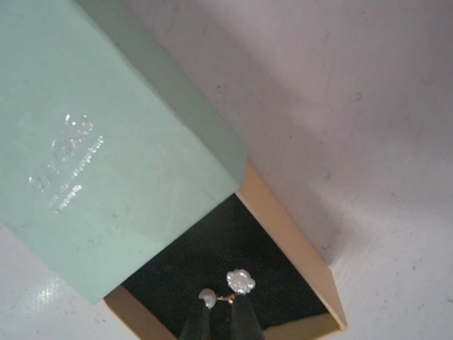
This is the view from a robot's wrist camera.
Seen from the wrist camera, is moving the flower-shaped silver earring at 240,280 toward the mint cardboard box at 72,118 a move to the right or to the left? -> Left.
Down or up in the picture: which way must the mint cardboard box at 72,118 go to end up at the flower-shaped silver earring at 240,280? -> Down.
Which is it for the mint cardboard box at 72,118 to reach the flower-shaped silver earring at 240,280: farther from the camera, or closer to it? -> Farther.
